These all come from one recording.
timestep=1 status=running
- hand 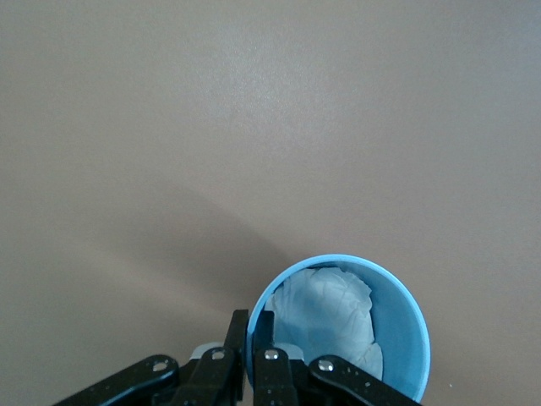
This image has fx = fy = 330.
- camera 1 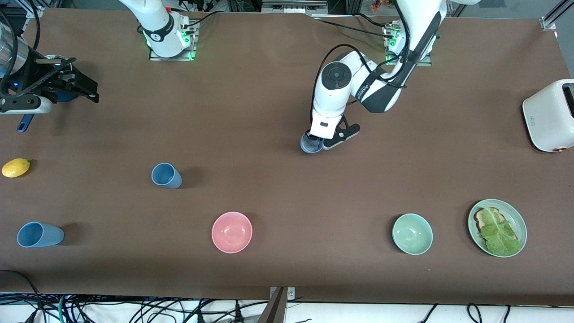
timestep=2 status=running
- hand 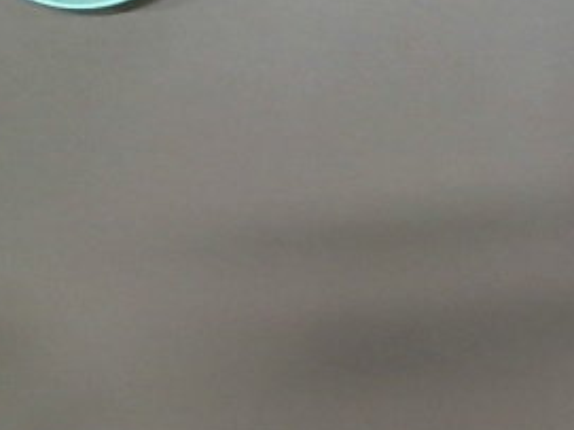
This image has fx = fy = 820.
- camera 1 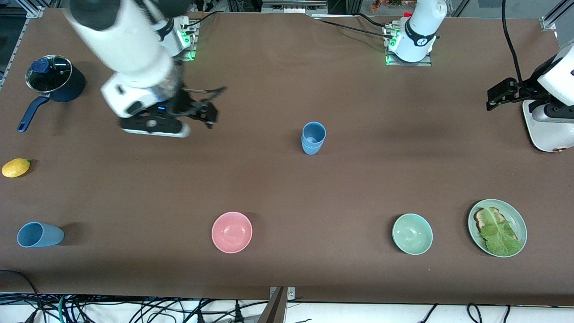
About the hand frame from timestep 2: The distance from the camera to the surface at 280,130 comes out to 23.9 in.
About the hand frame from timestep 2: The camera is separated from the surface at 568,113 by 22.1 in.
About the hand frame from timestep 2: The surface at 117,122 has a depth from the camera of 24.7 in.
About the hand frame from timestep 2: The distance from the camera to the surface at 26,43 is 24.7 in.
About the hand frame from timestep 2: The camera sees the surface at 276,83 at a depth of 23.6 in.
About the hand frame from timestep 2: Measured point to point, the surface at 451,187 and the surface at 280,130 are 5.2 in apart.
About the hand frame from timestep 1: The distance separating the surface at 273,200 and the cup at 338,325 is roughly 4.6 in.
